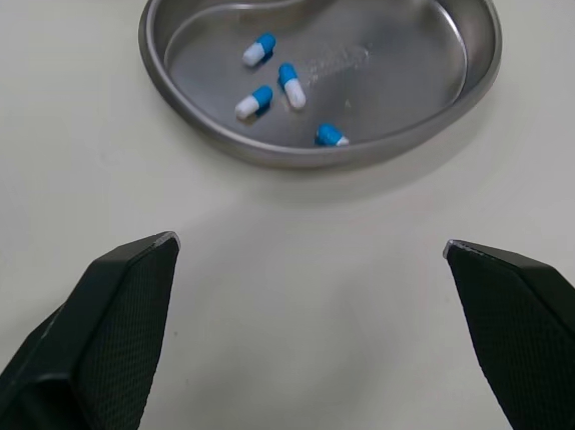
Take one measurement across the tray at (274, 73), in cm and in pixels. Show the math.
Real size ≈ 15.3 cm
Edges: (149, 73), (496, 73)
Size in the image = 496 - 149 = 347 px
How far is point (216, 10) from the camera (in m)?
0.190
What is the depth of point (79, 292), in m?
0.066
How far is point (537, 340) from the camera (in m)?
0.067
